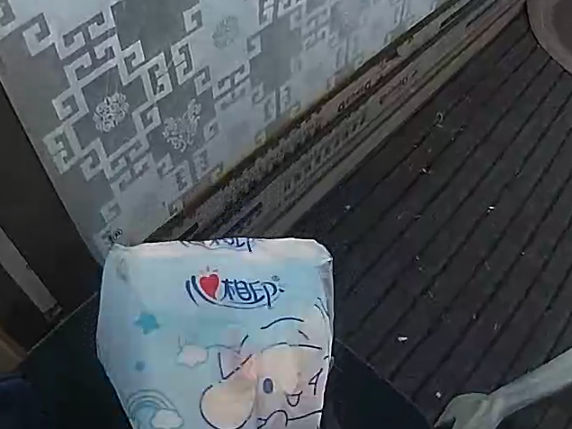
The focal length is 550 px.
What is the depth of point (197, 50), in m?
0.38
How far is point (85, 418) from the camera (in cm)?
36.6
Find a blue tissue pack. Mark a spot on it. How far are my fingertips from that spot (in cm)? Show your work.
Where the fingertips would meet: at (245, 425), depth: about 12.9 cm
Blue tissue pack: at (214, 335), depth: about 10.8 cm
Forward = object depth - fingertip depth = 10.8 - 12.9 = -2.1 cm
Right of the fingertips: about -0.6 cm
Down from the fingertips: about -2.4 cm
Distance = sqrt(forward^2 + right^2 + down^2) = sqrt((-2.1)^2 + (-0.6)^2 + (-2.4)^2) = 3.2 cm
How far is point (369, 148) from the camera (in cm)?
70.0
